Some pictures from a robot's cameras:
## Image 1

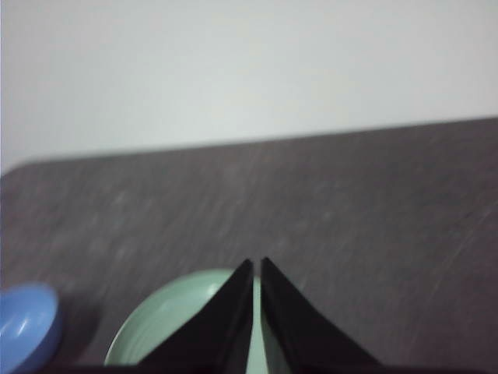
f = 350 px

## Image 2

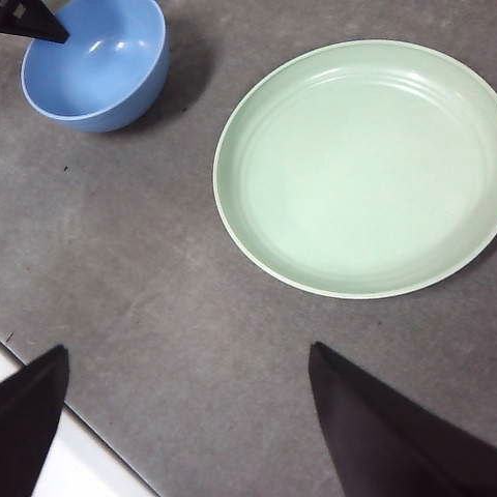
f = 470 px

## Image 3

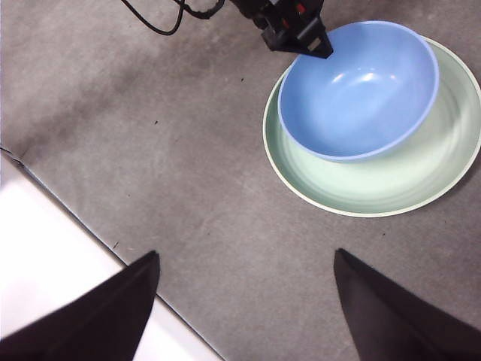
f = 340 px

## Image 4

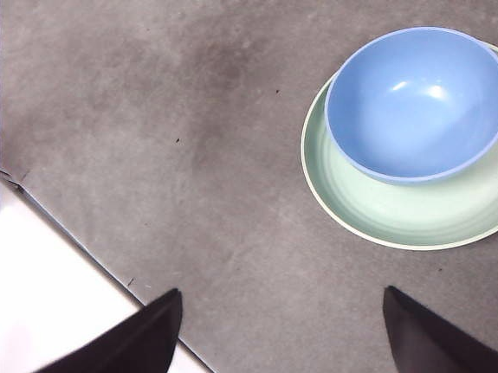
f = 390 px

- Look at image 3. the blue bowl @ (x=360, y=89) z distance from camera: 36 centimetres.
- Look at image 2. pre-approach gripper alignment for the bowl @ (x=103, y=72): Left: 8 centimetres, then up: 7 centimetres.
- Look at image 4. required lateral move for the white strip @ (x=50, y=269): Left.
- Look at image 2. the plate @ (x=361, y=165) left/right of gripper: Right.
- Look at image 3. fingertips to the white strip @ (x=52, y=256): 38 centimetres.
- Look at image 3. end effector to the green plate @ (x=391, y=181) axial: 20 centimetres.
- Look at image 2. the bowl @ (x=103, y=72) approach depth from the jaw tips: 38 centimetres.
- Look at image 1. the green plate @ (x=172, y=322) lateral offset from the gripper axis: Left: 10 centimetres.
